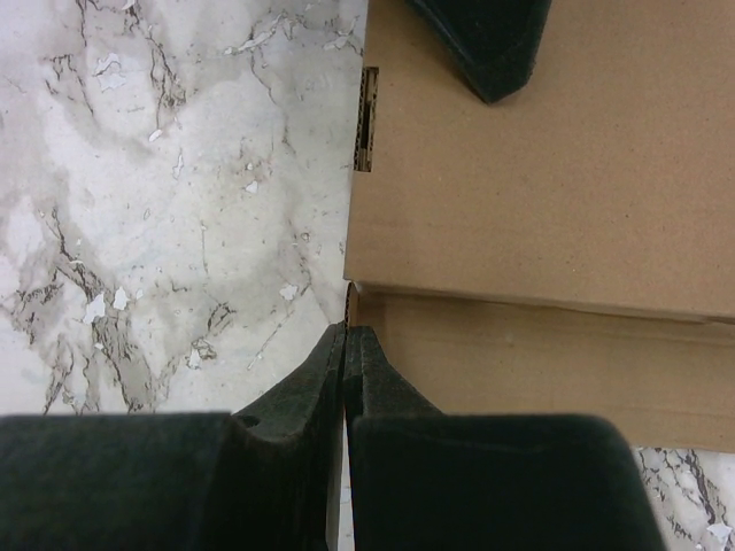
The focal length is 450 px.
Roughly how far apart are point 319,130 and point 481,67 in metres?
0.079

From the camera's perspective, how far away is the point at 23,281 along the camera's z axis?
18.0cm

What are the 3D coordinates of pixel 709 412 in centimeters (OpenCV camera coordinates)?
(12.0, 4.8, 15.7)

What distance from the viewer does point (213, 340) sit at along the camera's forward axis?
0.586ft

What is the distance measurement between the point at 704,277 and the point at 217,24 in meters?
0.193

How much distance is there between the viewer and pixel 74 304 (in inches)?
7.07

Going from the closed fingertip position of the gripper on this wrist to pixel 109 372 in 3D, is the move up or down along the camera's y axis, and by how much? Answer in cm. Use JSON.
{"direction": "down", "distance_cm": 2.0}

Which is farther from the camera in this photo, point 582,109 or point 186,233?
point 186,233

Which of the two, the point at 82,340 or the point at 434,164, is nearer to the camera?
the point at 434,164

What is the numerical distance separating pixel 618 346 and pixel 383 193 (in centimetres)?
10.3

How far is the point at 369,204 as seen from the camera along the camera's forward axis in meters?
0.127

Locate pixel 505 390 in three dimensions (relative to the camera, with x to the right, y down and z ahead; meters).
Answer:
(0.048, 0.040, 0.159)

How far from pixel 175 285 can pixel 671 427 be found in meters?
0.192

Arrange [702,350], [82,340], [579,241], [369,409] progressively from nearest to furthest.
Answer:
[369,409], [579,241], [702,350], [82,340]

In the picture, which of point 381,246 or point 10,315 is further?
point 10,315

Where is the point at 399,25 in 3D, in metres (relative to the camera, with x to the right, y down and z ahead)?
(0.008, -0.072, 0.129)

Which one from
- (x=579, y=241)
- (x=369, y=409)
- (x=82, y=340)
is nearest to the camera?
(x=369, y=409)

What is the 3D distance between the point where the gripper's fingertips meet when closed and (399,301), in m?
0.024

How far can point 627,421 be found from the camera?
6.23 inches

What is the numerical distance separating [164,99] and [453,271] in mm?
138

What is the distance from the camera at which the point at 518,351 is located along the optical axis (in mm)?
161

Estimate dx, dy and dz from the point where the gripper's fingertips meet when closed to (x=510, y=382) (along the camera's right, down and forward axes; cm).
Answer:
(5.7, 1.9, 1.1)

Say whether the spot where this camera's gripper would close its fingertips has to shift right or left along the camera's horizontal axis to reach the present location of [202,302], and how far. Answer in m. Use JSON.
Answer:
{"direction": "left", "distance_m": 0.059}

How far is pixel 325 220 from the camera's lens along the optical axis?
17.9 cm

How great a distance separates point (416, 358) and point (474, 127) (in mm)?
80

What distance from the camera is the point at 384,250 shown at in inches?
4.99

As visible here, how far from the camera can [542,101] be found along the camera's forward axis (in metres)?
0.126
